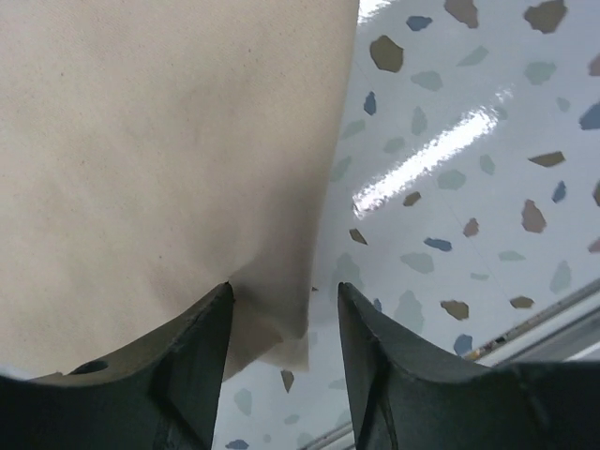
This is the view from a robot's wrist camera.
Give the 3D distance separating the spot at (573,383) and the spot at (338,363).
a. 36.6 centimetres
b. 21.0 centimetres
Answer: b
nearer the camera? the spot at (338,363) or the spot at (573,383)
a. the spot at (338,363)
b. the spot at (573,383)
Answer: b
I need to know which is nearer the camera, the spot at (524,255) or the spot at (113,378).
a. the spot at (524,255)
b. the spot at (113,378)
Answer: b
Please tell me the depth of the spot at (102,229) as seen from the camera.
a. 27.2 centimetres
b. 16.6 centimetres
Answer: b
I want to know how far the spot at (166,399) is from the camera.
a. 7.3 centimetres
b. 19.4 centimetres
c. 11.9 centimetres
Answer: a
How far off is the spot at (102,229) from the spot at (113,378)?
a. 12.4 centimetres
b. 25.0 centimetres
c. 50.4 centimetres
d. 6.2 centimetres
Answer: a
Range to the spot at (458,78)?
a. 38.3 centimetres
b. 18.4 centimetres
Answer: b
